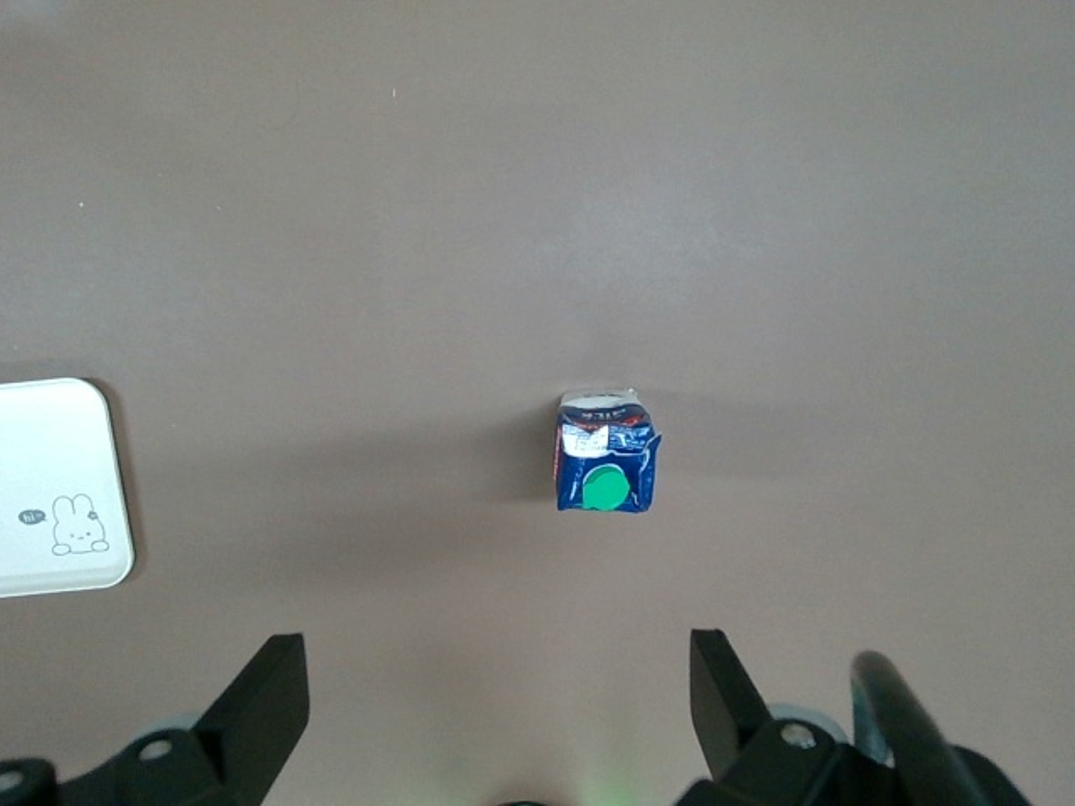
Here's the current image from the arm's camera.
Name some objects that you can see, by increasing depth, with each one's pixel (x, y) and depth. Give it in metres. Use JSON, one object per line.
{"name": "small blue box", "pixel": [607, 447], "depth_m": 0.458}
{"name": "white plastic case", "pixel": [64, 526], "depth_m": 0.669}

